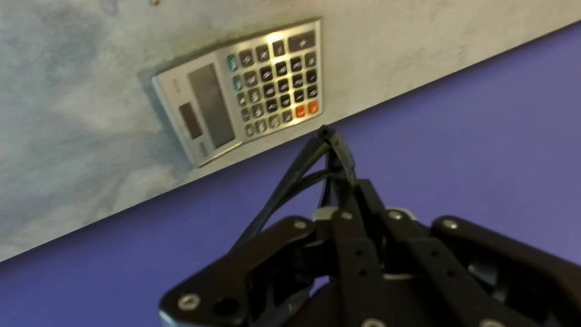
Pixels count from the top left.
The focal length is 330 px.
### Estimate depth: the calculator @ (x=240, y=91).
It's about 290mm away.

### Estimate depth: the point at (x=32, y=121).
It's about 257mm away.

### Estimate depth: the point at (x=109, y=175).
It's about 318mm away.

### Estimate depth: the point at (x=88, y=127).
It's about 278mm away.

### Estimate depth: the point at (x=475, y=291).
It's about 79mm away.

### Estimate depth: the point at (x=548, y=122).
It's about 460mm away.

